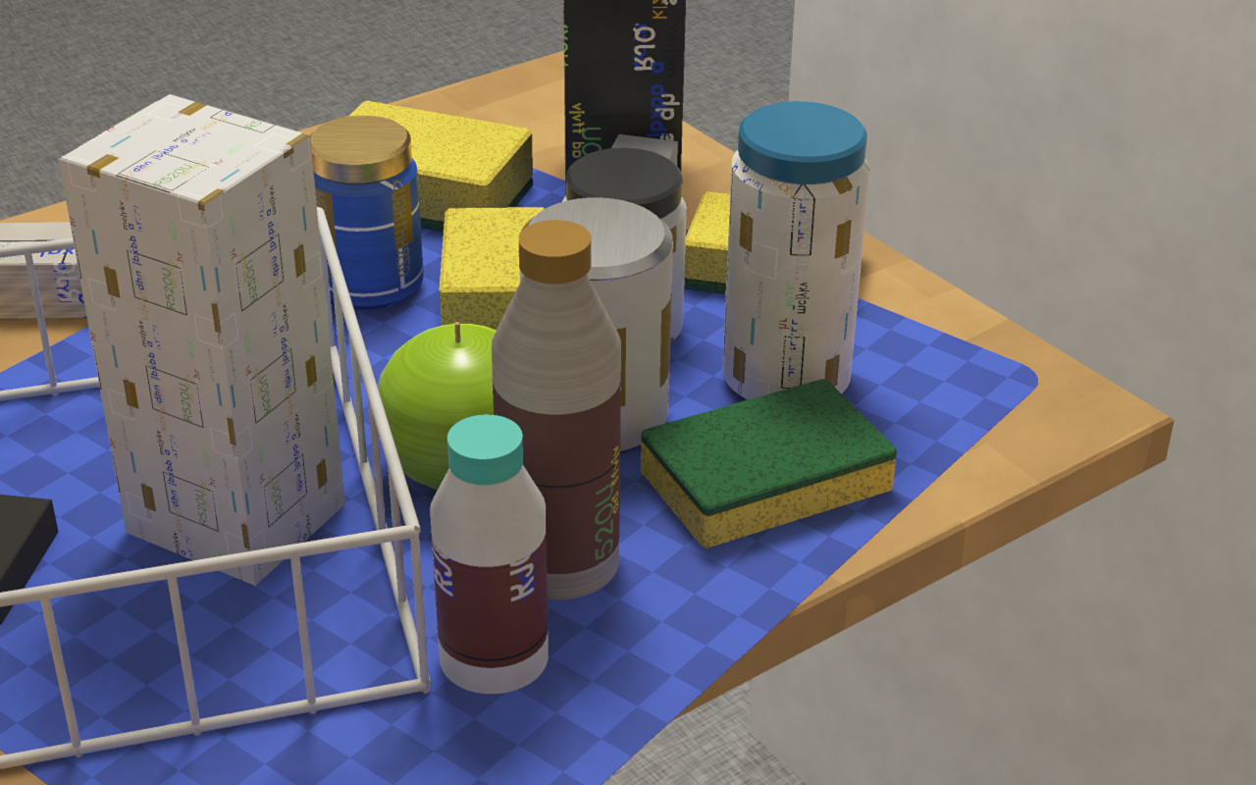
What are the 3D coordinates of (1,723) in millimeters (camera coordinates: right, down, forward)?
(-261, 138, 800)

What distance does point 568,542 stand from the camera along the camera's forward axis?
84.9cm

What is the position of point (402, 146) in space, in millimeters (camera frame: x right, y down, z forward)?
(-120, -131, 1023)

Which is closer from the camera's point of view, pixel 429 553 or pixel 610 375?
pixel 610 375

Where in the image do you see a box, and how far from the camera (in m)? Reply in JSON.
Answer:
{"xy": [208, 328], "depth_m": 0.796}

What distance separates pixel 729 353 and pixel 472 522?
256mm

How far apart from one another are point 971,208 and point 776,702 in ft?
2.116

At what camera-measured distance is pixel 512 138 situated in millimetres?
1150

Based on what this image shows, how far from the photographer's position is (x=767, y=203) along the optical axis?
0.918 meters

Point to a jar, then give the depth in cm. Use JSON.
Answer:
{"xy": [794, 247], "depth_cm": 92.6}

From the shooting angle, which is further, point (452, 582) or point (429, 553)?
point (429, 553)

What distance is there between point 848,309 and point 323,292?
269 millimetres

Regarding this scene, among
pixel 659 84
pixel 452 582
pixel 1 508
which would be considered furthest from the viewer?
pixel 659 84

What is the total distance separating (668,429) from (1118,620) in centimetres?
60.9

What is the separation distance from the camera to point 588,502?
0.840 meters

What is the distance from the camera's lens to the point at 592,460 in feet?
2.718

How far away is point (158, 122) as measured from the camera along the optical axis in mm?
816

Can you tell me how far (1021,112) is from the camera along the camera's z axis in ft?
4.319

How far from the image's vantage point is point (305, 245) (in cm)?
82.9
